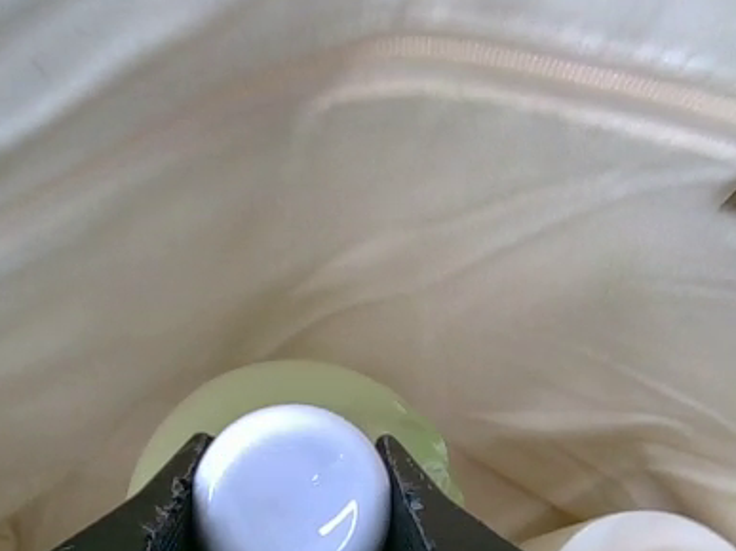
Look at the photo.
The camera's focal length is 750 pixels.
Measured from the camera, point [554, 135] is 16.2 centimetres away.
Relative to the camera, point [628, 538] sits at a depth of 20.6 centimetres.
From the viewpoint of this photo, the pale green bottle at [267, 386] is 16.6 centimetres away.
Between point [531, 303] and the pale green bottle at [267, 386], the distance is 8.8 centimetres.
When point [491, 249] and point [434, 44] are compared by camera distance, the farther is point [491, 249].
The camera's distance to point [531, 303] comes out to 21.7 centimetres.
The camera is separated from point [668, 367] by 21.6 centimetres.
